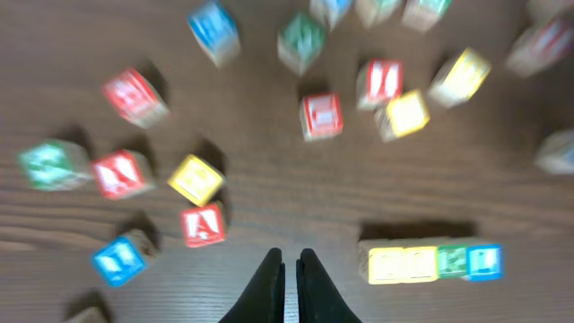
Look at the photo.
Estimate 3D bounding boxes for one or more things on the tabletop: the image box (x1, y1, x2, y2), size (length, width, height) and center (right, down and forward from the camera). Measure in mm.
- green letter block: [20, 140, 91, 190], [37, 37, 31], [-186, 4, 241] mm
- green letter block: [278, 13, 326, 75], [39, 36, 31], [13, -103, 265] mm
- yellow letter block: [375, 90, 430, 142], [39, 34, 31], [103, -41, 271] mm
- yellow letter block: [445, 48, 491, 100], [73, 34, 31], [176, -88, 280] mm

